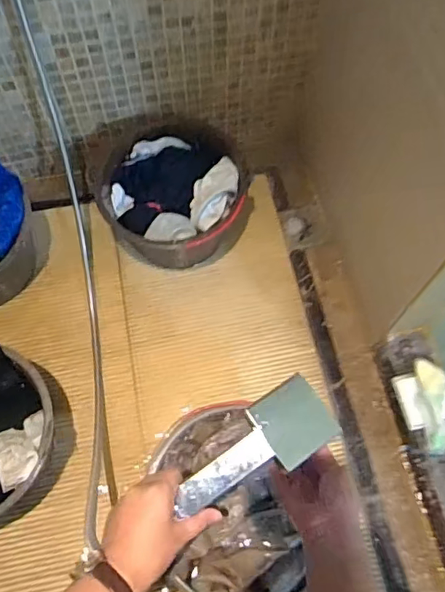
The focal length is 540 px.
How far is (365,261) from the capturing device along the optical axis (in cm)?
101.3

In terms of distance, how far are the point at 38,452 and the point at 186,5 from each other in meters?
0.723

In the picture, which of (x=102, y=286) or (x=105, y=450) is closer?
(x=105, y=450)

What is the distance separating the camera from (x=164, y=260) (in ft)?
3.490

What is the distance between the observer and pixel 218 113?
3.522 ft

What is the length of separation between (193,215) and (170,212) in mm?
45

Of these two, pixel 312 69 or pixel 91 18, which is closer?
pixel 91 18

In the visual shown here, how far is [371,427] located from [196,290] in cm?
40.6

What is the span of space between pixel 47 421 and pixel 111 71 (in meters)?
0.604

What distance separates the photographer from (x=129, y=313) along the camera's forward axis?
1032 millimetres

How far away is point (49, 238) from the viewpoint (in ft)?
3.594

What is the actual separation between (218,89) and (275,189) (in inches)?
9.06

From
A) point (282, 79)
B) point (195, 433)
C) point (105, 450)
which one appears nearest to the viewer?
point (195, 433)

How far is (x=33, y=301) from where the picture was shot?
3.369ft

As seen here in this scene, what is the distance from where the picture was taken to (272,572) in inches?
27.61

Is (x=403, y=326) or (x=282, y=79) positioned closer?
(x=403, y=326)

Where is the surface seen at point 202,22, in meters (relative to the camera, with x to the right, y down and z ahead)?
(-0.034, -0.458, 0.879)

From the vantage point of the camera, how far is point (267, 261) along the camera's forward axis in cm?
106.0

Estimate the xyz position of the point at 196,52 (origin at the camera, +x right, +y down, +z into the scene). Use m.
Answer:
(-0.046, -0.433, 0.933)

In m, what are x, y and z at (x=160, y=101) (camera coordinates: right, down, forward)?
(-0.120, -0.377, 1.022)

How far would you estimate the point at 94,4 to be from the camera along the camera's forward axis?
81.2 centimetres

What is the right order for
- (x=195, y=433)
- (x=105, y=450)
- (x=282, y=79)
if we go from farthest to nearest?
(x=282, y=79), (x=105, y=450), (x=195, y=433)

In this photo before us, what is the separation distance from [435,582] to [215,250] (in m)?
0.662
